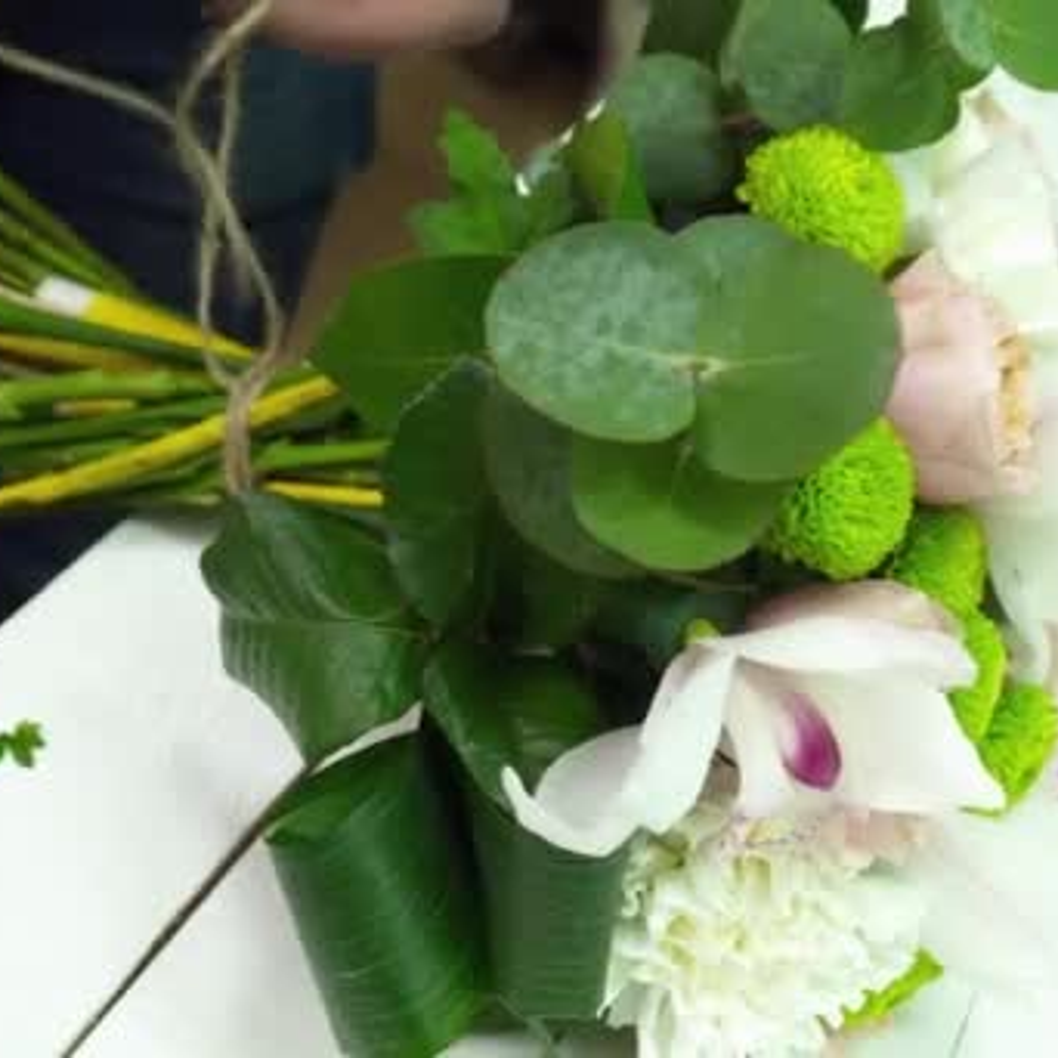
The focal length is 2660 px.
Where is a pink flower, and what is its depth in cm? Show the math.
Position in the image: (960, 388)
Opposite edges: (932, 255), (982, 499)
Size in the image = √((982 - 932)² + (499 - 255)²) = 249 px
Physical size ≈ 4.9 cm
Depth = focal length · physical size / size in the image = 2660 · 4.9 / 249 = 52.3 cm
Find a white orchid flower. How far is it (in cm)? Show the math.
Position in the image: (1040, 388)
Opposite edges: (972, 103), (1047, 666)
Size in the image = √((1047 - 972)² + (666 - 103)²) = 568 px
Physical size ≈ 11.9 cm
Depth = focal length · physical size / size in the image = 2660 · 11.9 / 568 = 55.7 cm
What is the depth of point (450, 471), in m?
0.518
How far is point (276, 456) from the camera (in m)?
0.663
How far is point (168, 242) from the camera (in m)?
0.860
